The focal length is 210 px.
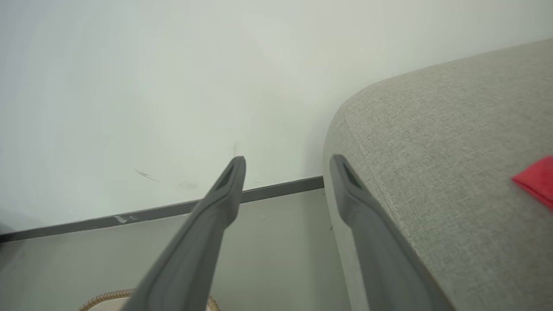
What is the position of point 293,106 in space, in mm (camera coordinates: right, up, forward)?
(34, 95, 438)

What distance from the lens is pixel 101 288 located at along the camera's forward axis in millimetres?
532

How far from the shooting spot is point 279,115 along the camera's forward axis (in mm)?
452

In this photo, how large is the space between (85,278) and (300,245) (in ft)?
2.010

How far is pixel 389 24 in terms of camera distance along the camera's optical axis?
345mm

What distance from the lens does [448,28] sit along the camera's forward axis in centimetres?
34.6

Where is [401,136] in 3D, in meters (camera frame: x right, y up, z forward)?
(0.111, 0.014, 0.191)

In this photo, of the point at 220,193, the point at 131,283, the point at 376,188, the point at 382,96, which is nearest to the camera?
the point at 220,193

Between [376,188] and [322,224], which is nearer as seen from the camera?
[376,188]

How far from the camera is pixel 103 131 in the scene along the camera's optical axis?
0.472 meters

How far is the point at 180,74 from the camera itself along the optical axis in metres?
0.394

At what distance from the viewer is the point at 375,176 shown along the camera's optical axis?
0.187 meters

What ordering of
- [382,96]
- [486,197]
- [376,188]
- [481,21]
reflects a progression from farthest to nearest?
[481,21]
[382,96]
[376,188]
[486,197]

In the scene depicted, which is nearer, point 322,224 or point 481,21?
point 481,21

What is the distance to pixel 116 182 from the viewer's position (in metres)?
0.578

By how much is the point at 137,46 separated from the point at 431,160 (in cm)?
45.3

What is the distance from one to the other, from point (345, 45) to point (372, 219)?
36.9 cm

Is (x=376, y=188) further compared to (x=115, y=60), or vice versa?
(x=115, y=60)

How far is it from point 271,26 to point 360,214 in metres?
0.357

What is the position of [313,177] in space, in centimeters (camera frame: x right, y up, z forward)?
(9.7, -6.7, 57.6)

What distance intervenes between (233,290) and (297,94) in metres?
0.434

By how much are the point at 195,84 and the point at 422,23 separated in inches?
16.06

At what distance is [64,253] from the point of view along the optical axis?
661mm
